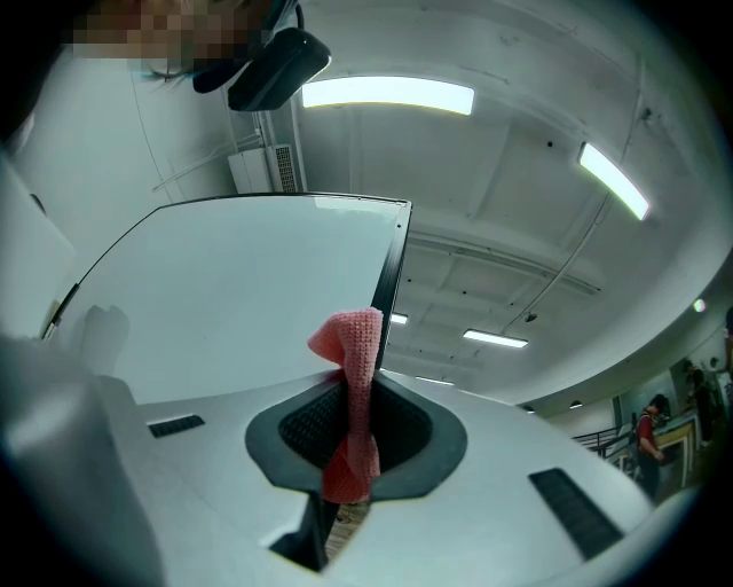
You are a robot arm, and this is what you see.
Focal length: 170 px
[INFO] point (259,145) depth estimate (inches): 55.0
[INFO] the pink cloth at (353,390) depth value (inches): 3.4
[INFO] viewer distance to point (385,260) (inches): 7.9
[INFO] camera depth of point (518,274) (inches): 81.3
